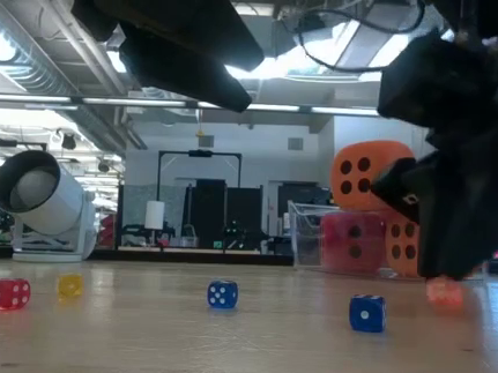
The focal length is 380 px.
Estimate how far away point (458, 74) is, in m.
0.218
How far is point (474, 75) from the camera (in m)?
0.215
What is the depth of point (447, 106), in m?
0.237
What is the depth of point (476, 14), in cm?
20.6
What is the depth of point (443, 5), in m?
0.249
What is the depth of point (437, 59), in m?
0.215
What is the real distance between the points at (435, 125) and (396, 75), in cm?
5.0
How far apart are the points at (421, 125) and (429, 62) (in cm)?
5.4
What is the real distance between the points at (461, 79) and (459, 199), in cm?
7.5
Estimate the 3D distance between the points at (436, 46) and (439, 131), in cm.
6.8
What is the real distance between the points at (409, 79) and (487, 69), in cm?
4.3
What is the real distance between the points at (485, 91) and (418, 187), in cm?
6.8
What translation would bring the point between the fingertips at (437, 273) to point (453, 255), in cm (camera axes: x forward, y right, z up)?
-1.1, 0.3, 1.1
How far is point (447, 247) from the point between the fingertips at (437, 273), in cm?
1.7
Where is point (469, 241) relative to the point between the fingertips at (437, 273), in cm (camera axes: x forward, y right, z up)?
-1.1, 1.1, 1.9
